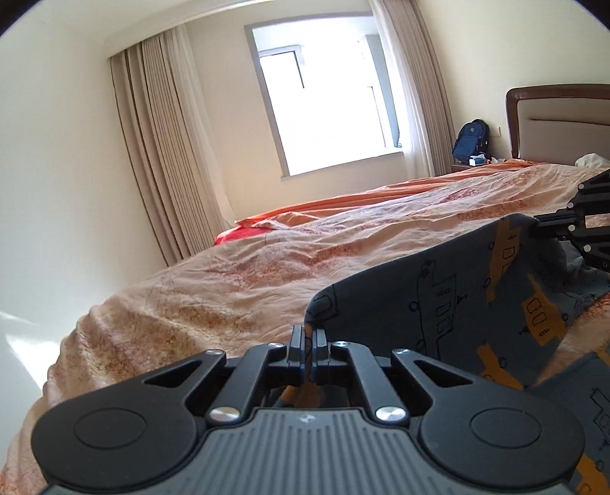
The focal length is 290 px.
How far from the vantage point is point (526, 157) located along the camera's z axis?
1472 millimetres

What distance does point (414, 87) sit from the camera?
7.437 feet

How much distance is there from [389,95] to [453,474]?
3.608m

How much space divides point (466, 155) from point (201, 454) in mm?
2694

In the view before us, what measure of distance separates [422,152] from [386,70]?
1231mm

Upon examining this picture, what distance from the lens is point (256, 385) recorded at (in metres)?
0.071

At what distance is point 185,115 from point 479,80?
2645 mm

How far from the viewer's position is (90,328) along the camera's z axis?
351mm

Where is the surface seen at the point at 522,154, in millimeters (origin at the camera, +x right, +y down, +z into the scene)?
(1564, -800, 1505)

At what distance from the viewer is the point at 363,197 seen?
4.287ft

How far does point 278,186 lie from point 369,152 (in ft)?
3.820

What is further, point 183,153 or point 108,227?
point 183,153

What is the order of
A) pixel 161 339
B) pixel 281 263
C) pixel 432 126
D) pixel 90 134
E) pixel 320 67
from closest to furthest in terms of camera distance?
pixel 161 339 → pixel 281 263 → pixel 90 134 → pixel 432 126 → pixel 320 67

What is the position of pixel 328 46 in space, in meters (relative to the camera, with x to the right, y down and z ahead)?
(0.244, -2.676, 2.707)

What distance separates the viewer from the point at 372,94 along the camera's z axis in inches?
118.79

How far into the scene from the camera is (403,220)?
2.085ft

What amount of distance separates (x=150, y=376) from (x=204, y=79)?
2830 millimetres

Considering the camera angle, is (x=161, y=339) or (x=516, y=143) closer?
(x=161, y=339)

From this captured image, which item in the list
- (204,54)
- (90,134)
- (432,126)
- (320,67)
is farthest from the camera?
(320,67)

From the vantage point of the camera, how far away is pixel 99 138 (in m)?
1.593

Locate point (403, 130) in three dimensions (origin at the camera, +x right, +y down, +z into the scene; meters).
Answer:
(0.983, -1.378, 2.557)

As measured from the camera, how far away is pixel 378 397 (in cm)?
6.7
